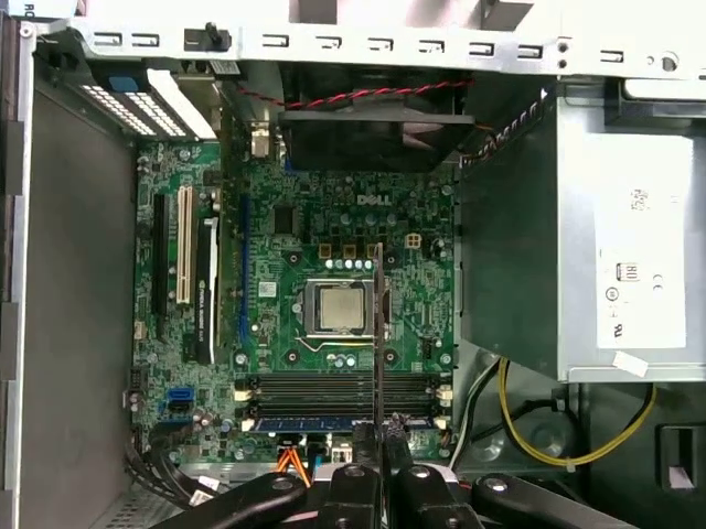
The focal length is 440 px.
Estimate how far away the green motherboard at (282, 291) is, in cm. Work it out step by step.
Physical size: about 24.2 cm
Opposite edges: (136, 291), (452, 291)
Size in pixels = 452 - 136 = 316 px
Distance from the camera = focal length * physical size / size in pixels = 440 * 24.2 / 316 = 33.7 cm
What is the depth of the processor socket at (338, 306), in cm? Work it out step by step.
Physical size: about 4.4 cm
Opposite edges: (338, 279), (338, 337)
Size in pixels = 337 - 279 = 58 px
Distance from the camera = focal length * physical size / size in pixels = 440 * 4.4 / 58 = 33.4 cm
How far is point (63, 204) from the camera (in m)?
0.247
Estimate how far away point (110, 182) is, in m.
0.299
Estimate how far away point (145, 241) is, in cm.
33.0
